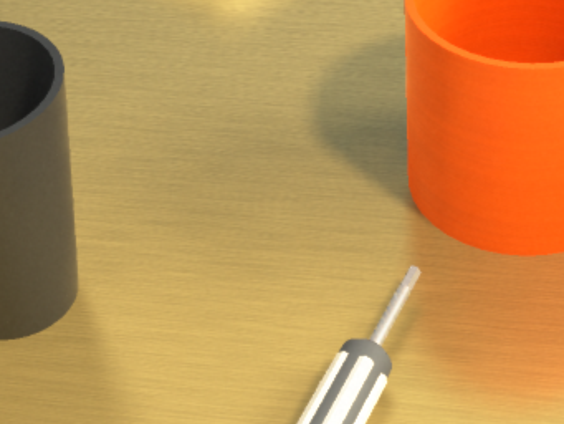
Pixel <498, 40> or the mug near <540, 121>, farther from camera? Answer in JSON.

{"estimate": "pixel <498, 40>"}

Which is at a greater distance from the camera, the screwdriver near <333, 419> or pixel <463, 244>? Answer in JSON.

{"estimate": "pixel <463, 244>"}

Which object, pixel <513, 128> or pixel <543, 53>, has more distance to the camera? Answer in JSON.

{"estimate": "pixel <543, 53>"}

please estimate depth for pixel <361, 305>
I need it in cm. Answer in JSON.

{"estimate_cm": 55.2}

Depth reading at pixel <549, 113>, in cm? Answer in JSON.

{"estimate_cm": 51.9}

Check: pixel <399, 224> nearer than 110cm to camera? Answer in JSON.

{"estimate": true}

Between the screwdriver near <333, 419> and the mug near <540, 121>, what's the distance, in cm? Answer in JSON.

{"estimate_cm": 12.1}

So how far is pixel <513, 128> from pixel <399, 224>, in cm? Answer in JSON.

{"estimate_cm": 7.2}

